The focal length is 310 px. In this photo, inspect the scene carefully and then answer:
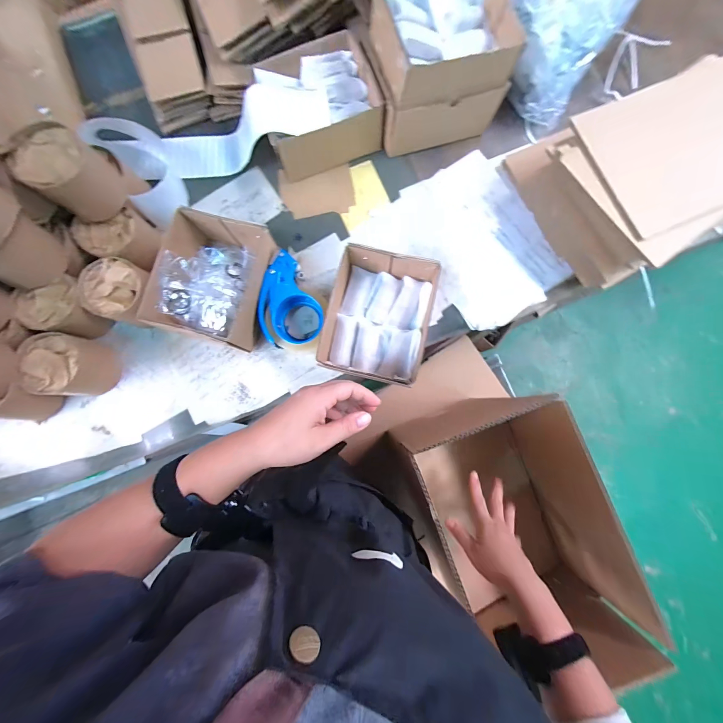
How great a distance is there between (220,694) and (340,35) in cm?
77.3

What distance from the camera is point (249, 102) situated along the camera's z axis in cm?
50.7

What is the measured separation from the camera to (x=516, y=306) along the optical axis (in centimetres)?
52.2

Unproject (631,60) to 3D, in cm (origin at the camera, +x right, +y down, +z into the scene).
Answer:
(51.2, -57.1, 57.9)

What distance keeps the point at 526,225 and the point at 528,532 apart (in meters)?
0.570

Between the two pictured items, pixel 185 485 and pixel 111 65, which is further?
pixel 111 65

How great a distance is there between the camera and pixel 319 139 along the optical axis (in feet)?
1.666

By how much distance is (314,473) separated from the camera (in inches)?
17.65

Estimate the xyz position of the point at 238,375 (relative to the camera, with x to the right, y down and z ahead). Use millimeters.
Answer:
(-208, 24, 516)

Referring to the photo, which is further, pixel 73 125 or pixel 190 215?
pixel 73 125

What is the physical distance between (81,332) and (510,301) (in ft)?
2.335

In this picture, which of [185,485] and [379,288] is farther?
[379,288]

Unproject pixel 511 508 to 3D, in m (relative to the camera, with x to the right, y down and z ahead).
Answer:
(0.240, 0.234, 0.487)

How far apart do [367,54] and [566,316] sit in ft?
4.087

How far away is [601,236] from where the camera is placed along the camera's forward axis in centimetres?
46.6

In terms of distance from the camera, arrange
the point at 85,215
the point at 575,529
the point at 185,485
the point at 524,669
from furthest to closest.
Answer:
1. the point at 575,529
2. the point at 85,215
3. the point at 524,669
4. the point at 185,485

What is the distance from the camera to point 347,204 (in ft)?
1.825

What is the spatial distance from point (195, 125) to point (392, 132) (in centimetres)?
37.1

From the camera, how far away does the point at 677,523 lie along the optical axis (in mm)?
1182

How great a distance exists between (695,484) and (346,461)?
1456 millimetres

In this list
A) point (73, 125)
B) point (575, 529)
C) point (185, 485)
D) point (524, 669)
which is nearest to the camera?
point (185, 485)

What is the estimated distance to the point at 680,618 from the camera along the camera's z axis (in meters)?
1.118

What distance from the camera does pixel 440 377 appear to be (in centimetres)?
74.3
